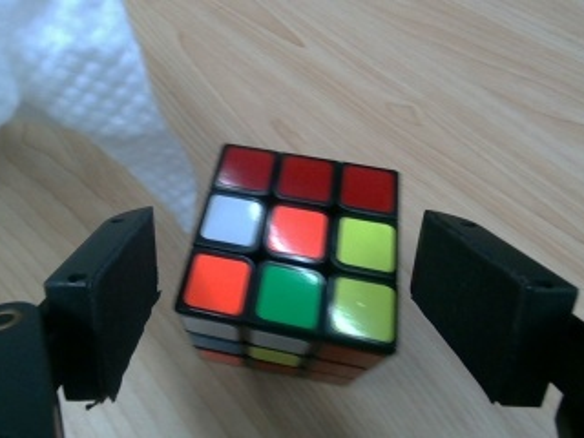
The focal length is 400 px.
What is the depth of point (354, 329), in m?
0.09
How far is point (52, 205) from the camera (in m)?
0.18
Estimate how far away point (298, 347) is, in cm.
10.3
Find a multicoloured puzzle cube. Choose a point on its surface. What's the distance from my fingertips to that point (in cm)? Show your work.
Where the fingertips would meet: pixel (276, 249), depth: about 11.2 cm
Multicoloured puzzle cube: pixel (289, 261), depth: about 10.4 cm
Forward = object depth - fingertip depth = 10.4 - 11.2 = -0.8 cm
Right of the fingertips: about 0.3 cm
Down from the fingertips: about 0.3 cm
Total distance = sqrt(forward^2 + right^2 + down^2) = sqrt((-0.8)^2 + 0.3^2 + 0.3^2) = 0.9 cm
